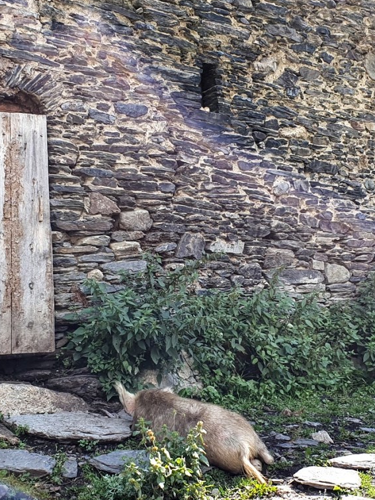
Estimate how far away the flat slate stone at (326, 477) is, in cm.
333.8
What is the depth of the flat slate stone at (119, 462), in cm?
345.5
